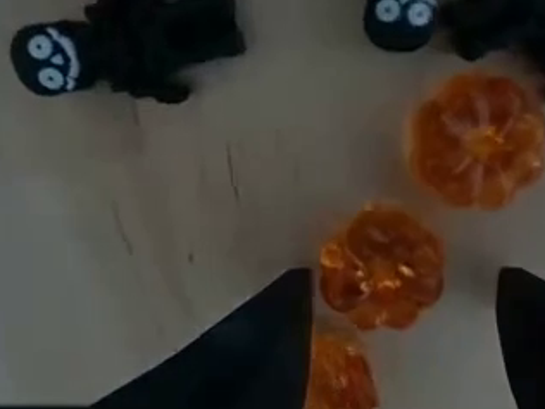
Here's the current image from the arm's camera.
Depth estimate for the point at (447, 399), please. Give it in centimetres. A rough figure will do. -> 11 cm
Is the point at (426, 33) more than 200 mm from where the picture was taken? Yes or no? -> no
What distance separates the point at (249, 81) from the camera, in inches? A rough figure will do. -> 4 in
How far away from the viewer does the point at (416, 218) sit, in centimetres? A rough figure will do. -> 10 cm
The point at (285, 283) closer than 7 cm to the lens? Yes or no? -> no
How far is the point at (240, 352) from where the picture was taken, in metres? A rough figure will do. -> 0.07 m
